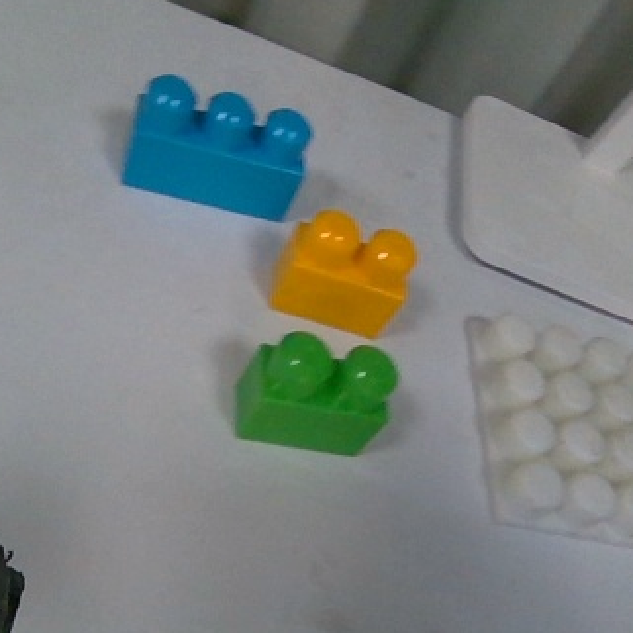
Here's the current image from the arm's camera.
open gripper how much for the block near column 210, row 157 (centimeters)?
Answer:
6.0 centimeters
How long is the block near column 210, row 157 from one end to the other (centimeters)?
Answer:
9.4 centimeters
